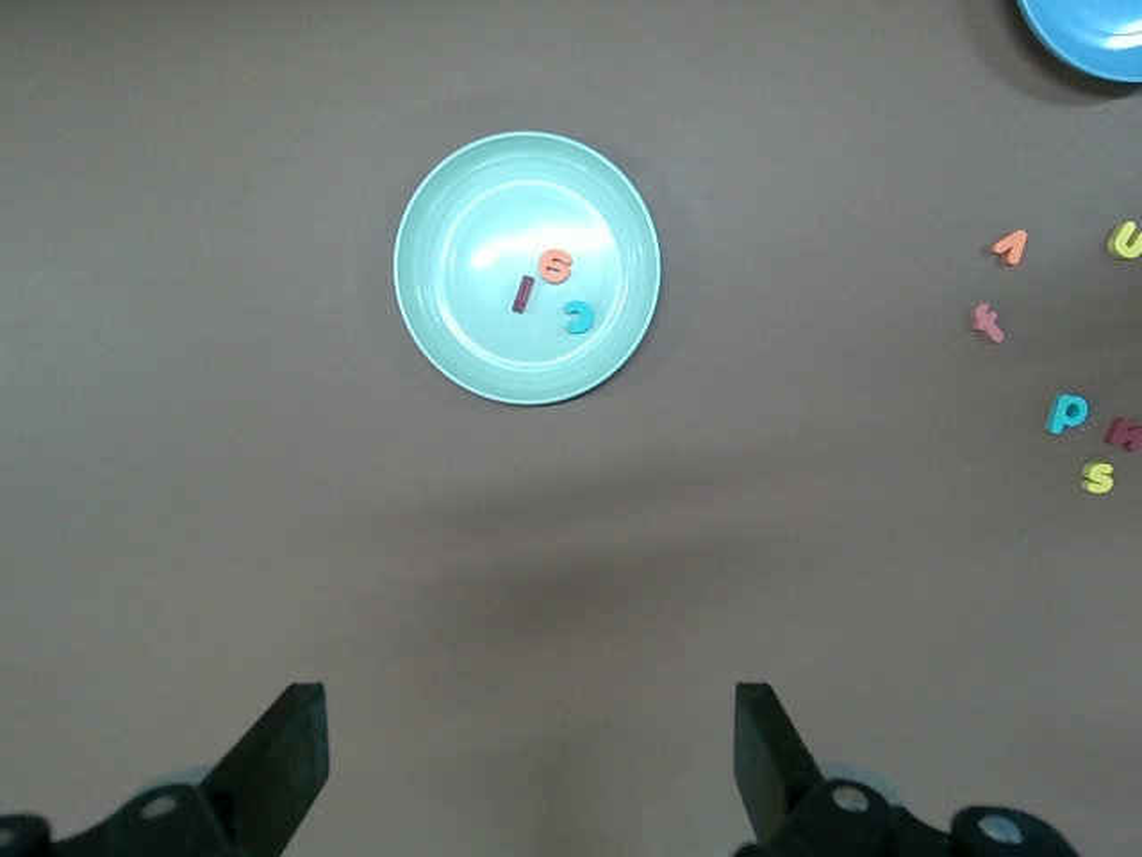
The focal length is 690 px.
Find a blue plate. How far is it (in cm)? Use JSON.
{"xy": [521, 195], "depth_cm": 51.8}
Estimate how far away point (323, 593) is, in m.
0.576
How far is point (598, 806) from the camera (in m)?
0.604
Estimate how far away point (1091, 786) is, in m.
0.600
